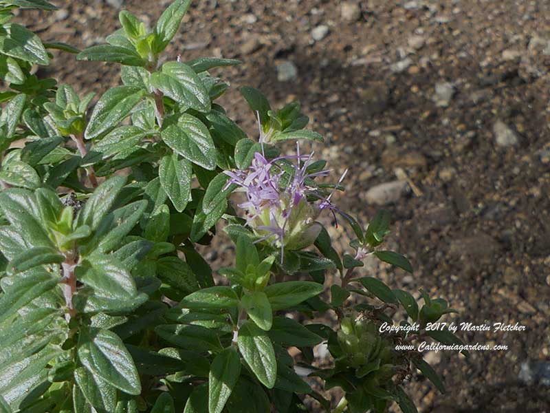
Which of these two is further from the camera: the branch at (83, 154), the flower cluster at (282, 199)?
branch
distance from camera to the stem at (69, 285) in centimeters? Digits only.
31.3
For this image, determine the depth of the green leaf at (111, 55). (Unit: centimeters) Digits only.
34.2
